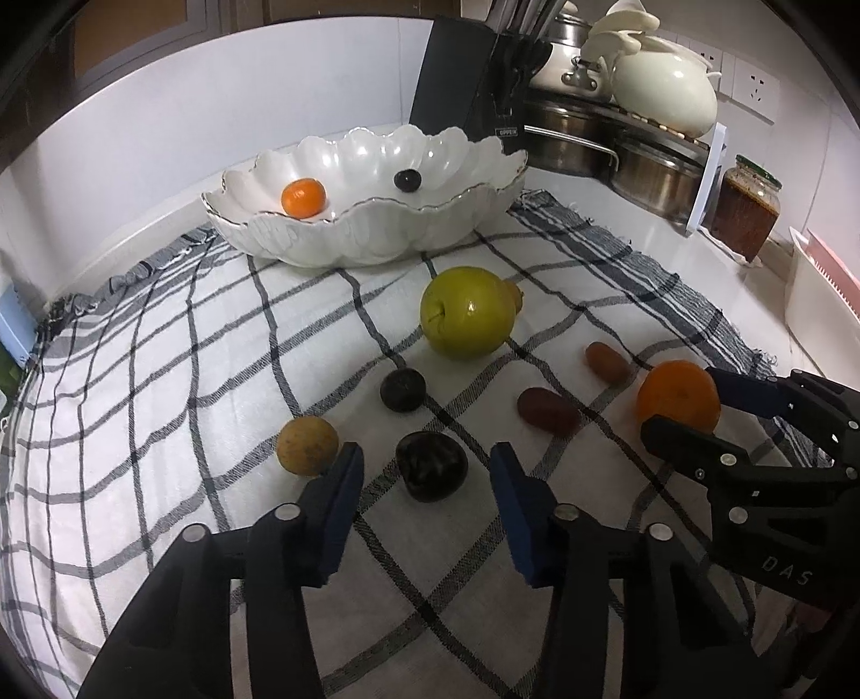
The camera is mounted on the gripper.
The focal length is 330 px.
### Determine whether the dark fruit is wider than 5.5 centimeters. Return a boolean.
False

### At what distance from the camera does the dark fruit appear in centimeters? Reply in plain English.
Somewhere near 12.0 centimeters.

